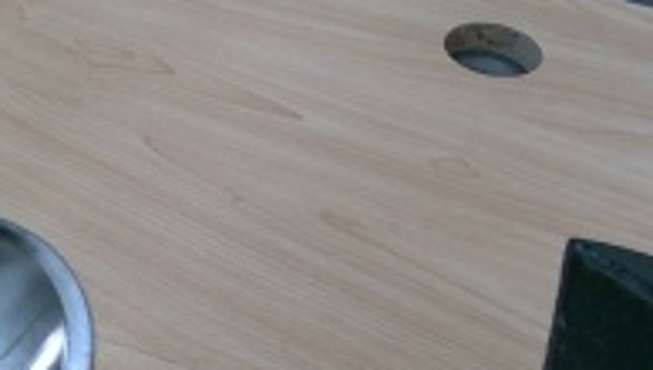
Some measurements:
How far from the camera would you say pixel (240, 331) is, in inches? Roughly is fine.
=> Around 10 in.
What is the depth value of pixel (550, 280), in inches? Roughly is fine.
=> Around 12 in.
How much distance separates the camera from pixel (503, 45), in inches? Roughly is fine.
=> Around 17 in.
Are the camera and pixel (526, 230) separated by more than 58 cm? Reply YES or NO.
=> NO.
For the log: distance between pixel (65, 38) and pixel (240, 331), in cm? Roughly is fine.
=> Around 21 cm.
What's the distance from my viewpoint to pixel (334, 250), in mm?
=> Around 298 mm.
